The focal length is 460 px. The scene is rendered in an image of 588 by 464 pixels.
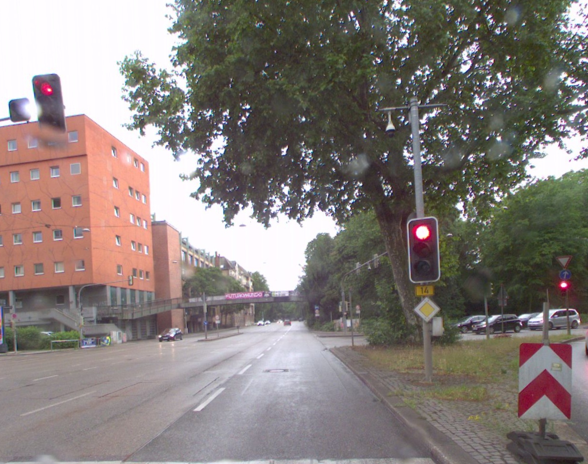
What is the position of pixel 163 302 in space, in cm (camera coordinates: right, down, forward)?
(-2223, 1195, 7699)

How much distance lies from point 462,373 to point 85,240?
5447 cm

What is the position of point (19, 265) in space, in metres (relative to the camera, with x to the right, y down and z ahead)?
(-34.51, 4.33, 57.36)

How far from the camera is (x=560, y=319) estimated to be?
3697 cm

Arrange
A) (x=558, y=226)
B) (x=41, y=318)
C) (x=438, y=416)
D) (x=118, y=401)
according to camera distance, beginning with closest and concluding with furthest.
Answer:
(x=438, y=416), (x=118, y=401), (x=41, y=318), (x=558, y=226)

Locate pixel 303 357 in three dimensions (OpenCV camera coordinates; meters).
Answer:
(0.35, 5.22, 18.97)

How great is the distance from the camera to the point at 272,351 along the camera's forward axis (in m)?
23.2

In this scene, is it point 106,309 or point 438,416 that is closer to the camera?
point 438,416

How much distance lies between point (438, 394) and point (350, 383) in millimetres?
2885

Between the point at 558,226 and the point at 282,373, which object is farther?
the point at 558,226

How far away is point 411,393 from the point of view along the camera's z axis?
8212mm

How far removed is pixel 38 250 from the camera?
57.1 m

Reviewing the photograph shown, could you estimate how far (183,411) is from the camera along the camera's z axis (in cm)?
761

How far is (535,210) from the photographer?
188 ft

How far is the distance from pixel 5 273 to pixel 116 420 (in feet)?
199

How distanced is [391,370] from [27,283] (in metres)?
57.5

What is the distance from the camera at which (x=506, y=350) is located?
1711 centimetres

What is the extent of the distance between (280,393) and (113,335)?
159 feet

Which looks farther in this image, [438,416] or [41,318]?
[41,318]

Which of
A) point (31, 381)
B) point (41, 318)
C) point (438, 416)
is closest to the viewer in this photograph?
point (438, 416)

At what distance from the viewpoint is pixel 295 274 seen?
73798mm

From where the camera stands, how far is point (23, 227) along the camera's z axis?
190 ft

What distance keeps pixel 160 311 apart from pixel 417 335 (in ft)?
168
